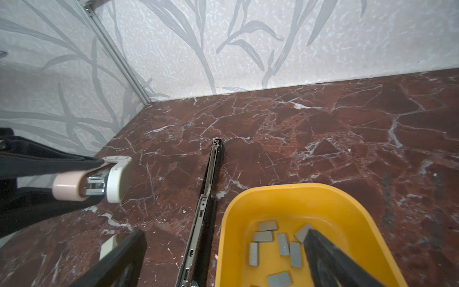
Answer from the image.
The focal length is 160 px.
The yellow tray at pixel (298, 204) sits 17.9cm from the gripper's fingertips.
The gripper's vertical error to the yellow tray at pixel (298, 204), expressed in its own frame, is 9.0cm down.
